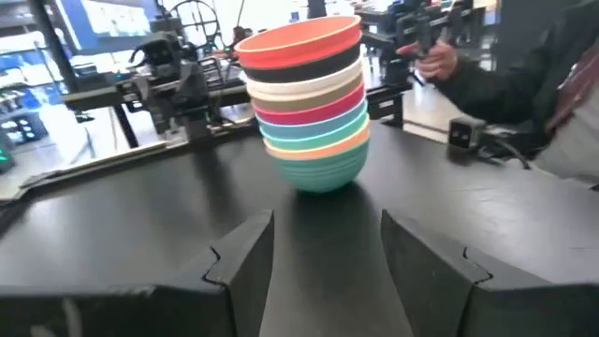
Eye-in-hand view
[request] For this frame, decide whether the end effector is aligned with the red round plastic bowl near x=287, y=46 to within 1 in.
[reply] no
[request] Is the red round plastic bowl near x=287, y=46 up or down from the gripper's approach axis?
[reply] up
